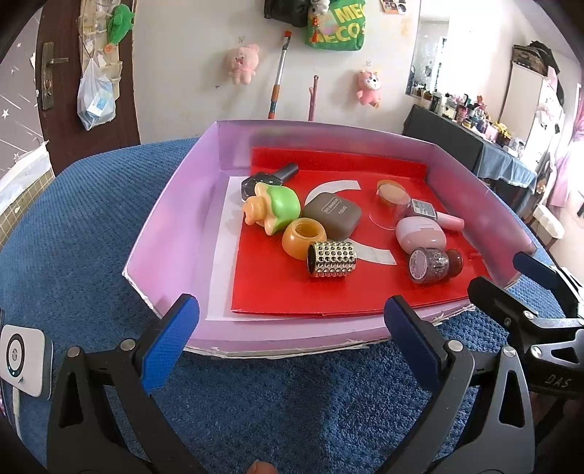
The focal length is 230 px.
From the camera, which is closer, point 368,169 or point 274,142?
point 274,142

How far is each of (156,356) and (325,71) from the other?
143.4 centimetres

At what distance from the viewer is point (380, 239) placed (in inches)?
8.13

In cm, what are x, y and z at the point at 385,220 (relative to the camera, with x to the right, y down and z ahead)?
(9.9, -1.3, 21.9)

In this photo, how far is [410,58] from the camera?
1014 millimetres

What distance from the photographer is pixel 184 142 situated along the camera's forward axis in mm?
351

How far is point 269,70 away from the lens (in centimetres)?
102.1

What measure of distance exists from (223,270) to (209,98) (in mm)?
1289

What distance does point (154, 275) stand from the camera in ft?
0.327

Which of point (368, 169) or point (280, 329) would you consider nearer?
point (280, 329)

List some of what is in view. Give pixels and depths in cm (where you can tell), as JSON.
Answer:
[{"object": "black bottle", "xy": [268, 178]}, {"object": "red sheet", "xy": [277, 284], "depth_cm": 15.8}, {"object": "studded gold cylinder", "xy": [332, 259], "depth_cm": 15.0}, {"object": "orange ring", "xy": [302, 237]}, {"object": "purple box lid", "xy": [171, 215], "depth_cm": 12.6}, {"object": "brown case", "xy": [332, 215], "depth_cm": 19.5}]

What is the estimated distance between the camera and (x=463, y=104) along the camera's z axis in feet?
3.775

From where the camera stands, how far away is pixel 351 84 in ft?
3.720

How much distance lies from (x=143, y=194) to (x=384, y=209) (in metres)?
0.274

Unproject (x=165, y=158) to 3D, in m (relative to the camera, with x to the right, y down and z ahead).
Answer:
(-0.196, -0.118, 0.303)

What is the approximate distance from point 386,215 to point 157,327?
0.703 ft

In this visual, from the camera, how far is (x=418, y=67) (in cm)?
106.1

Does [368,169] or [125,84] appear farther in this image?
[125,84]
